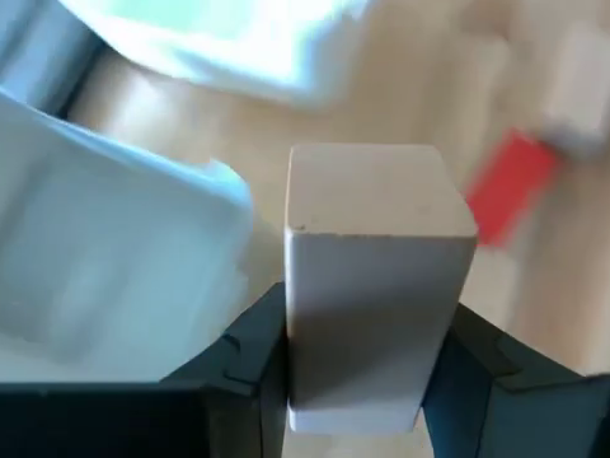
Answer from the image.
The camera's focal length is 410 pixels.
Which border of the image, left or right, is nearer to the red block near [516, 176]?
Right
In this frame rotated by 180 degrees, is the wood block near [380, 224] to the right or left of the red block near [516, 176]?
Right
